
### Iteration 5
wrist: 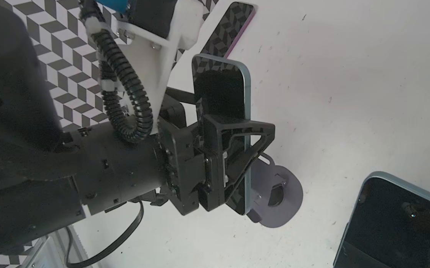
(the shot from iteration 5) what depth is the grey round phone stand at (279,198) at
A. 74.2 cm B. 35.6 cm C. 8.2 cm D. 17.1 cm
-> B. 35.6 cm

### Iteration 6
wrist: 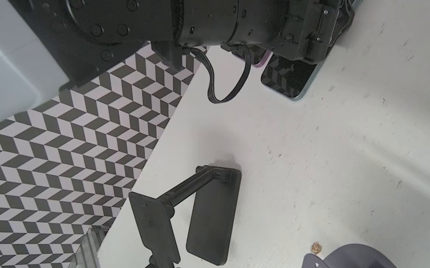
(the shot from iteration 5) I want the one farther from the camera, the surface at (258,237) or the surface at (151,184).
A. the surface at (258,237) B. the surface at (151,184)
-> A. the surface at (258,237)
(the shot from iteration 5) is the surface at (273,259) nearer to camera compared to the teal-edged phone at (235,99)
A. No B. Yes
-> A. No

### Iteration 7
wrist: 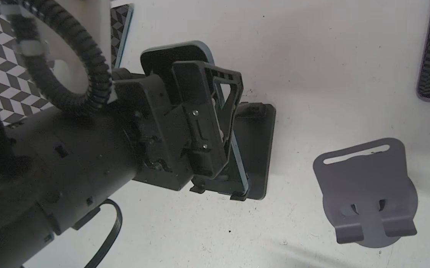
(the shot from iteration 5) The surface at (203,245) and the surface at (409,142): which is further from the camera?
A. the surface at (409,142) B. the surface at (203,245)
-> B. the surface at (203,245)
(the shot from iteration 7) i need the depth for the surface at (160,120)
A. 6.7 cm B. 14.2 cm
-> B. 14.2 cm

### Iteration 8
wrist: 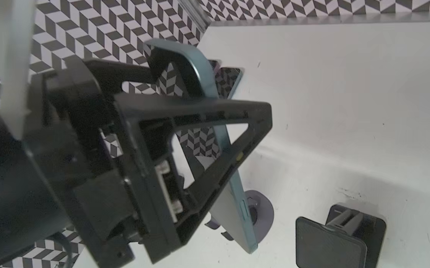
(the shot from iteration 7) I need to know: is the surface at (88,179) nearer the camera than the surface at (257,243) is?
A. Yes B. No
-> A. Yes
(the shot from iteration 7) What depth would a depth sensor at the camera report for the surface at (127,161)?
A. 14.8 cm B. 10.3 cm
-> A. 14.8 cm
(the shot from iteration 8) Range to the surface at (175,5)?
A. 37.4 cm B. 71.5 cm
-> B. 71.5 cm
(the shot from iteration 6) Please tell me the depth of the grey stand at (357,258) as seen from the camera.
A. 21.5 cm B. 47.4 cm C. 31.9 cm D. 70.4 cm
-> A. 21.5 cm
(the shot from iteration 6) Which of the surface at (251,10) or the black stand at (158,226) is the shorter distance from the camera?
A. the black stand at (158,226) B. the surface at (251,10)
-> B. the surface at (251,10)
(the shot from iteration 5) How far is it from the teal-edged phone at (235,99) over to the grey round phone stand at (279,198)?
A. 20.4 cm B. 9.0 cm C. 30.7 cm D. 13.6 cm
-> A. 20.4 cm
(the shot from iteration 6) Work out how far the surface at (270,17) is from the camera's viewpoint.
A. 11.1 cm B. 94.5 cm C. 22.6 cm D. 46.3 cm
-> C. 22.6 cm
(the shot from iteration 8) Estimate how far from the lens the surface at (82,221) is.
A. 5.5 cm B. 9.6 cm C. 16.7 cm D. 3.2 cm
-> B. 9.6 cm
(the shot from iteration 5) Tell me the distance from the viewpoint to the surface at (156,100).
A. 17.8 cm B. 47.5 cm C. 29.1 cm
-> A. 17.8 cm
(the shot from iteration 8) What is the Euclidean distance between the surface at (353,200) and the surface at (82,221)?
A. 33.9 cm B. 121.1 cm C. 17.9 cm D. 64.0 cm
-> A. 33.9 cm
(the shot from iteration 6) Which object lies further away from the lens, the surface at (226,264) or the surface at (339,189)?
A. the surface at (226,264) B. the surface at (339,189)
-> A. the surface at (226,264)
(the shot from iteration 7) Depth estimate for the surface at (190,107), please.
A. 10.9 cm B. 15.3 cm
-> B. 15.3 cm
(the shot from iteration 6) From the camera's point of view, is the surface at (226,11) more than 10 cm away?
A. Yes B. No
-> A. Yes
